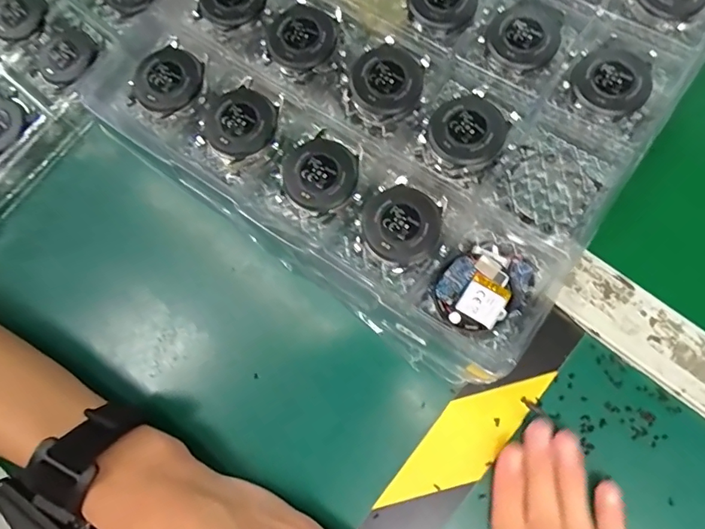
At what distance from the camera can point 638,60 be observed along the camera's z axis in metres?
0.271

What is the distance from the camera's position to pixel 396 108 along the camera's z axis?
27.7cm

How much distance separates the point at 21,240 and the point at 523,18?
0.394 m

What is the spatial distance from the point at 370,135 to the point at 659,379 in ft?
0.740

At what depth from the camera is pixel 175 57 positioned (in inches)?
11.97

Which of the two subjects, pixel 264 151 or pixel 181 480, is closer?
pixel 181 480

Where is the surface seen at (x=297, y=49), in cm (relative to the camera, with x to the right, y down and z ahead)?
(-3.4, -13.4, 29.0)

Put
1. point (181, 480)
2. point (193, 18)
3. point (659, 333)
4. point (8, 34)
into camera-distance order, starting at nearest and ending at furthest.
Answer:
1. point (181, 480)
2. point (659, 333)
3. point (193, 18)
4. point (8, 34)

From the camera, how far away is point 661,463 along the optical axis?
26.5 cm

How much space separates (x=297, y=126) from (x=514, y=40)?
0.141 metres

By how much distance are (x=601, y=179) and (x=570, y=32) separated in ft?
0.309

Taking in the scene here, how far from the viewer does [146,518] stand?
0.239m

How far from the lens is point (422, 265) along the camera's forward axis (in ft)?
0.845

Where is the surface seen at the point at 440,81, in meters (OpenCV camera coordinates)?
(0.054, -0.112, 0.284)

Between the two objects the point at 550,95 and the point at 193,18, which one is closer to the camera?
the point at 550,95

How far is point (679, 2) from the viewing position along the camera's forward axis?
275 millimetres

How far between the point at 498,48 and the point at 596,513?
27.2cm

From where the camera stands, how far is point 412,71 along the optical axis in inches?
11.05

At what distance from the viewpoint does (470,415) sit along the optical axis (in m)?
0.281

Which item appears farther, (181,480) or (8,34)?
(8,34)

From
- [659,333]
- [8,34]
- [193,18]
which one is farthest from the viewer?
[8,34]

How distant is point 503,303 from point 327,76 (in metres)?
0.173

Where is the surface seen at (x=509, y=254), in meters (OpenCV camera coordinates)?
(0.089, -0.006, 0.265)
